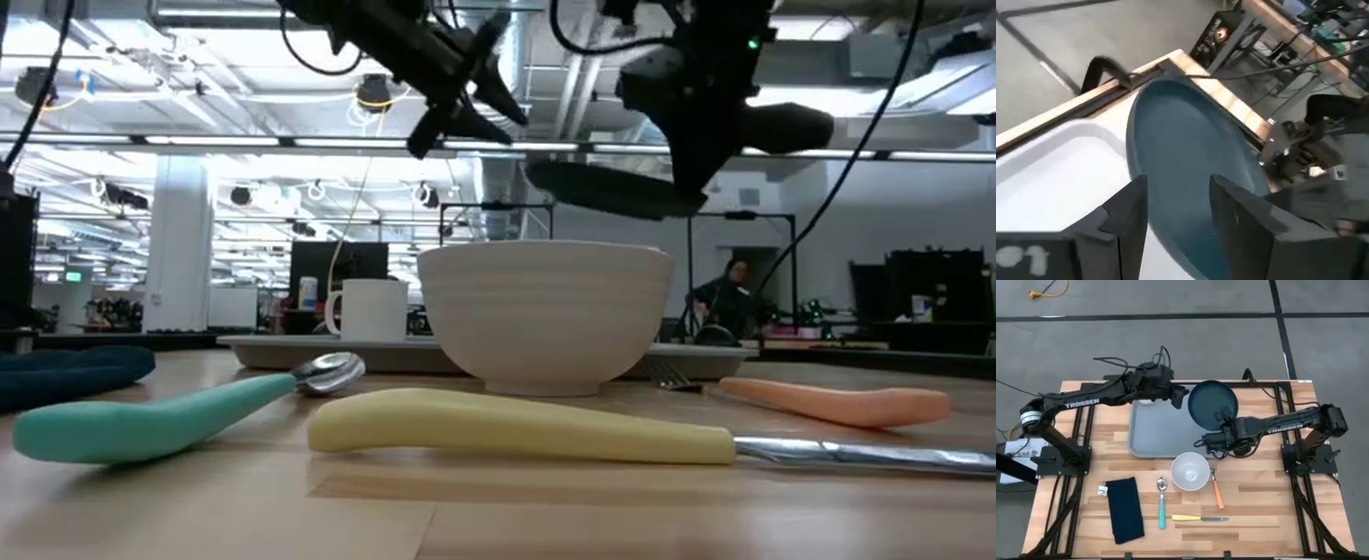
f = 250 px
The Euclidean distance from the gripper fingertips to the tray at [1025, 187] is 291mm.
